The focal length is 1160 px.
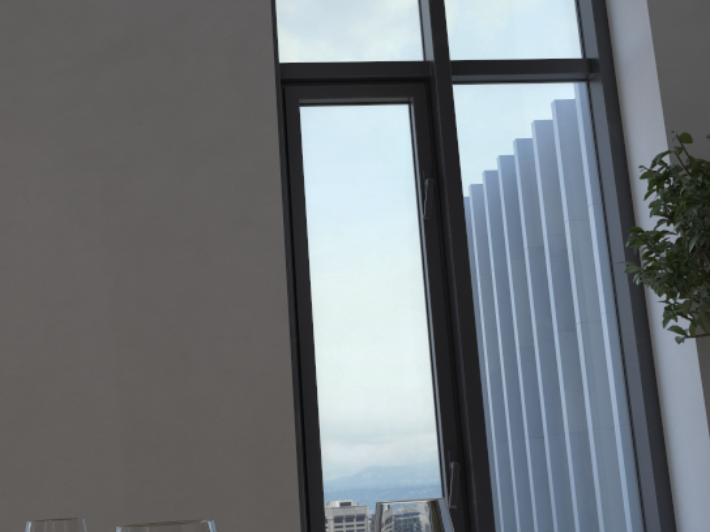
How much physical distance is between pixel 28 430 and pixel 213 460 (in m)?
0.55

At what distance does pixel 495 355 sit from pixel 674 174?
997 millimetres

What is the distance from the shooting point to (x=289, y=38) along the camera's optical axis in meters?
4.24

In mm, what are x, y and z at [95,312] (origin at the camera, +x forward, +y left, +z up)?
(3481, 781, -139)

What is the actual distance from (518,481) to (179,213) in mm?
1507

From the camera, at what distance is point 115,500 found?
3388 mm

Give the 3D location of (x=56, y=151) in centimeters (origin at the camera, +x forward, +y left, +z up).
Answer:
(356, 93, 35)

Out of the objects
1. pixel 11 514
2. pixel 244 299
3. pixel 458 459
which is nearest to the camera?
pixel 11 514

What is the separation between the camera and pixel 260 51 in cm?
372

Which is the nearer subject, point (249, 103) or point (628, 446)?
point (249, 103)

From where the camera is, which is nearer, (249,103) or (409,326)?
(249,103)

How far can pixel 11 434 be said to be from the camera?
11.1 feet

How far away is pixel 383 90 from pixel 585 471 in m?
1.52

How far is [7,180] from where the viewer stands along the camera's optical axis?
11.5 ft

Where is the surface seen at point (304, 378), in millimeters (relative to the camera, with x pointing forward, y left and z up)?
(3960, 172, -382)

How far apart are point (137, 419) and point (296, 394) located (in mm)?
621

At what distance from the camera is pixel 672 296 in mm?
3291

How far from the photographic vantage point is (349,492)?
3.96 metres

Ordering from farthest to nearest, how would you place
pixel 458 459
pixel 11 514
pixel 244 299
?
pixel 458 459
pixel 244 299
pixel 11 514

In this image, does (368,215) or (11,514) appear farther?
(368,215)

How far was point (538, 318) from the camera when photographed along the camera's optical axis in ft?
13.7

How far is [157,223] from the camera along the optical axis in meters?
3.56

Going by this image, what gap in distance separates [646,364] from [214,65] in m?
1.80
